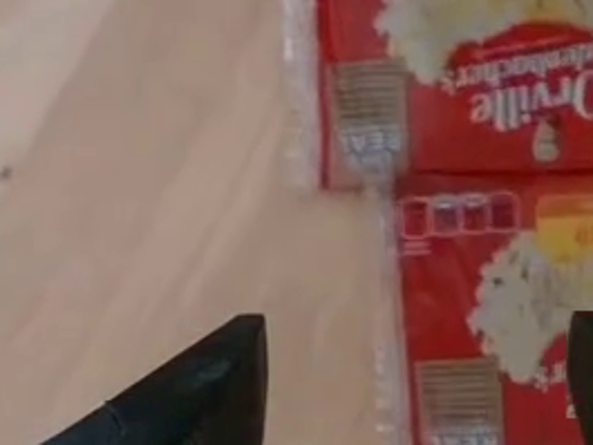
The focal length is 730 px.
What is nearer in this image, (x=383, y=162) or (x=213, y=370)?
(x=213, y=370)

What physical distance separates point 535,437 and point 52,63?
204 millimetres

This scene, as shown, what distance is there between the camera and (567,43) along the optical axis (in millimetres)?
253

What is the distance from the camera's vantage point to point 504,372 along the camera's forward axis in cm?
24.0

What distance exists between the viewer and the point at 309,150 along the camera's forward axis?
25.3 cm

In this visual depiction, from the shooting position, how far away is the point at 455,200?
0.246 meters

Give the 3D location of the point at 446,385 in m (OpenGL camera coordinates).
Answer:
(0.050, -0.054, -0.239)

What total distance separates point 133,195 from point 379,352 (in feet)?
0.323

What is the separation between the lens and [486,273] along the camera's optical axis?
0.244m

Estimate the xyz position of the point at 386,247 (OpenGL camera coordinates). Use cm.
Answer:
(3.2, -0.9, -25.3)

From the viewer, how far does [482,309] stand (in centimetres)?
24.3

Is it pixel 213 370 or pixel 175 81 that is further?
pixel 175 81

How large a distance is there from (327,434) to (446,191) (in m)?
0.092

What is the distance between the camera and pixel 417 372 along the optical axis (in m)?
0.240

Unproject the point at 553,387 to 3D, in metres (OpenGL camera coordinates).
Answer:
(0.088, -0.056, -0.240)

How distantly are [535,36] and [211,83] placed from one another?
11.6 cm

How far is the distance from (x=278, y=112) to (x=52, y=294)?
3.75 inches

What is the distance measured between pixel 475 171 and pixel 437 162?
14 millimetres

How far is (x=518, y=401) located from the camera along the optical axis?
239 mm

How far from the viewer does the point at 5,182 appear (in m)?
0.242
